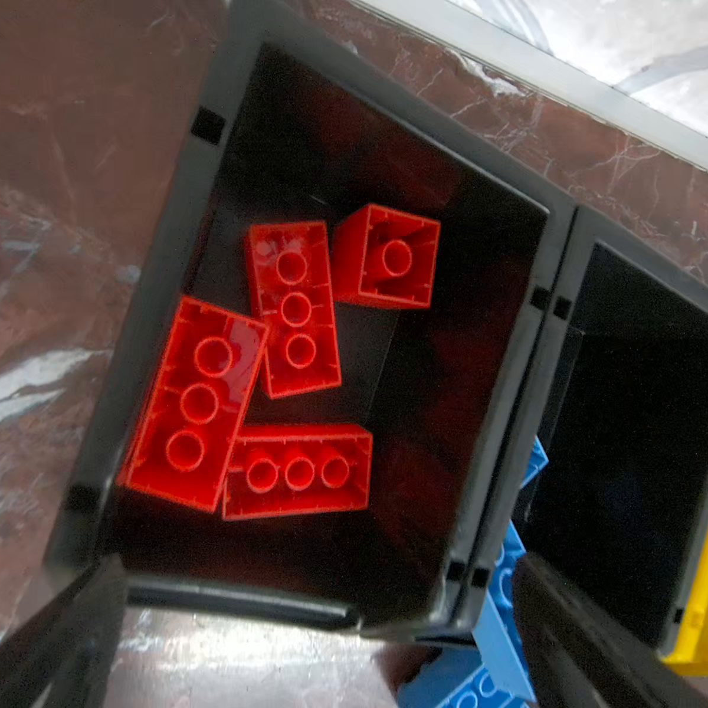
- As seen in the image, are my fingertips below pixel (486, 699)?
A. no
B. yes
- A. no
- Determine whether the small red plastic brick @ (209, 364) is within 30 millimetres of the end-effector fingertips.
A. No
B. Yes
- A. No
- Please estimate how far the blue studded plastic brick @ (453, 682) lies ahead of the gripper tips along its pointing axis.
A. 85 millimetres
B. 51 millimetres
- B. 51 millimetres
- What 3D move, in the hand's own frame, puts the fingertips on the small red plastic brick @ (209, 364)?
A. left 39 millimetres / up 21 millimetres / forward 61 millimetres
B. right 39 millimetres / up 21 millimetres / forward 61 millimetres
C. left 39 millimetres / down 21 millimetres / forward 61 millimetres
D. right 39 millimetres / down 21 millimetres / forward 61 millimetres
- A. left 39 millimetres / up 21 millimetres / forward 61 millimetres
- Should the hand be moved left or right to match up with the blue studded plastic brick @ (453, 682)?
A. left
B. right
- B. right
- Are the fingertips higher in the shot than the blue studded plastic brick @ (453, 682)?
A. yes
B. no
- A. yes
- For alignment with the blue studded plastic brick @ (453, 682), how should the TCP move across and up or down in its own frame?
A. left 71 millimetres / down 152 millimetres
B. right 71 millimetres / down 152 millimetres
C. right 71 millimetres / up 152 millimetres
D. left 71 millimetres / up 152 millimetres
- B. right 71 millimetres / down 152 millimetres
